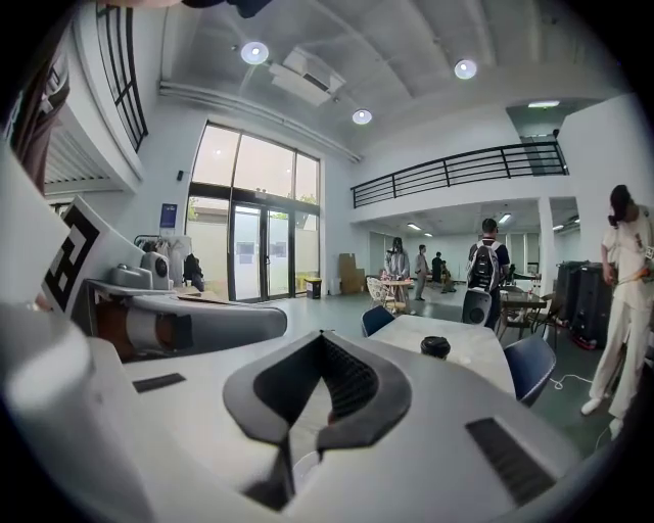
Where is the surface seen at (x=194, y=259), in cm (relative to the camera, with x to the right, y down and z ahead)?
(-235.1, 3.5, 228.4)

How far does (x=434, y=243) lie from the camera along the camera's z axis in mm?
5709

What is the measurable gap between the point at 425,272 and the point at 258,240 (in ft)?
16.313

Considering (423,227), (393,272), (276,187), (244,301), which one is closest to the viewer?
(393,272)

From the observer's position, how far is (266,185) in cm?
356.1

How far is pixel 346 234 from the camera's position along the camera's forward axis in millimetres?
4972

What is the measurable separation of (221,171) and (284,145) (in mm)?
1943

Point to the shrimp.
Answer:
(330,417)

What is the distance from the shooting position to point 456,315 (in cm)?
275.6

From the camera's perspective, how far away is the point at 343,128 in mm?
4003

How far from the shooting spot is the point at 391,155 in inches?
156.06

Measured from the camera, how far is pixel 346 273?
4.815 metres

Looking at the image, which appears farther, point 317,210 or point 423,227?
point 423,227

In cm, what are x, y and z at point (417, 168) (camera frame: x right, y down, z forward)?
(249.5, -244.1, 345.4)

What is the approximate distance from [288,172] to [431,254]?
6366 mm

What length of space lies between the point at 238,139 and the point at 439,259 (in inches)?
307.79

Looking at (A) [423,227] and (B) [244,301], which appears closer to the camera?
(B) [244,301]

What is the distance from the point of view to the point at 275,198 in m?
3.740
